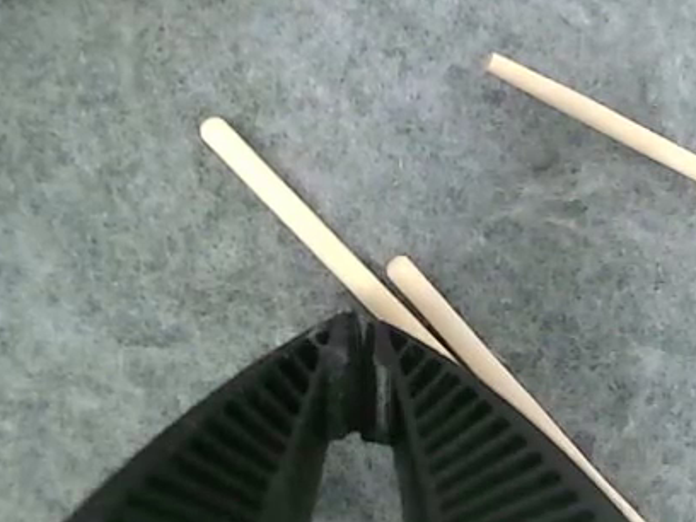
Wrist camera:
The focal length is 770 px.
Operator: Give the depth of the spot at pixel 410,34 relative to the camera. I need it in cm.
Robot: 17.2 centimetres
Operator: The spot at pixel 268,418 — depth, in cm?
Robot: 10.9 centimetres
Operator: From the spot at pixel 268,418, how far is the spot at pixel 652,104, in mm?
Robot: 131 millimetres
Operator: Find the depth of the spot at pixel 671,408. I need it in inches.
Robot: 6.9 inches
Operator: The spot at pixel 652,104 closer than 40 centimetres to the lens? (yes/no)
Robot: yes
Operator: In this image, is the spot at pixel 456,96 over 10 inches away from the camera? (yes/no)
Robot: no
